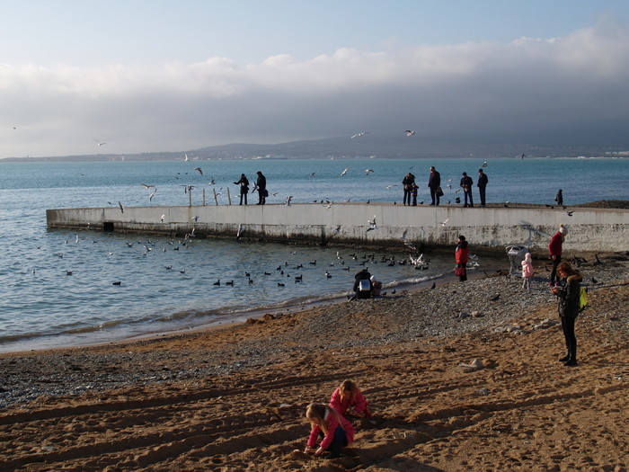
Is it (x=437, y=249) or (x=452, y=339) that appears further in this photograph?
(x=437, y=249)

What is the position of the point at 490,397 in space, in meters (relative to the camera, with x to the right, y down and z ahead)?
(2.07, 1.90, 8.01)

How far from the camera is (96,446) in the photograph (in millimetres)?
6590

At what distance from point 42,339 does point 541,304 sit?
11.3 m

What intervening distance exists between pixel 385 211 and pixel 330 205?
2998 millimetres

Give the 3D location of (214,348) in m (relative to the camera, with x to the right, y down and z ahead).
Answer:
(-1.92, 2.16, 13.06)

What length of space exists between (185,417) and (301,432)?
52.7 inches

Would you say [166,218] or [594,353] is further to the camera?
[166,218]

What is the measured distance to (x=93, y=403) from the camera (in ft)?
26.0

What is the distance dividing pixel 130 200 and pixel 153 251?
41513 mm

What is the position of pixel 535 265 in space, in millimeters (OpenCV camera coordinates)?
(7615, 1019, 23406)

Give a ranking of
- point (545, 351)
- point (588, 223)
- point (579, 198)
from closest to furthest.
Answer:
point (545, 351) → point (588, 223) → point (579, 198)

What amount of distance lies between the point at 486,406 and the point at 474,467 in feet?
5.51

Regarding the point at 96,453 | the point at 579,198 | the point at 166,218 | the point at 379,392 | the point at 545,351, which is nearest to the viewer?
the point at 96,453

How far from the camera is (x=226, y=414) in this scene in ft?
24.6

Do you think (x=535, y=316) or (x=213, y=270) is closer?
(x=535, y=316)

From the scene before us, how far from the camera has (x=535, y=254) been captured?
24.5 m

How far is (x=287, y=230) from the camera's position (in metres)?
31.9

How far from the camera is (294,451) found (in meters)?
6.45

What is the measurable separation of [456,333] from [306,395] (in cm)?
494

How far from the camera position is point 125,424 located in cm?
725

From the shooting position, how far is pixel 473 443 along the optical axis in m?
6.63

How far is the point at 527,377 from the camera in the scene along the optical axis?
348 inches
